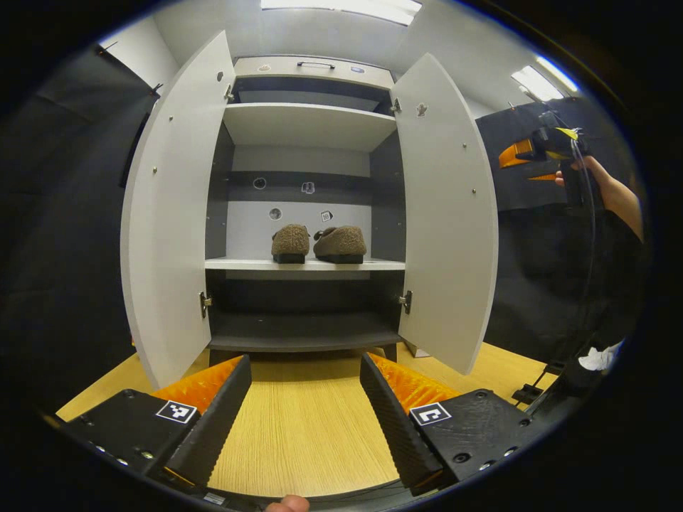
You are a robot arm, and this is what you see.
Q1. What distance separates pixel (166, 366) from the camera? [millimeters] Digits only.
A1. 192

Q2. Between pixel (426, 101) and pixel (166, 366), how far is it? [millimeters] Digits only.
A2. 667

Q3. Find which of pixel (426, 101) and pixel (130, 304) lies farther from the camera.
A3. pixel (426, 101)

Q4. please estimate depth for pixel (141, 154)
[millimeters] Digits only.
A4. 142

Q5. Distance of pixel (333, 224) from the lens? [millimeters] Digits only.
A5. 700

Q6. How far does the camera sit from pixel (262, 108)? [millimeters] Digits only.
A6. 406

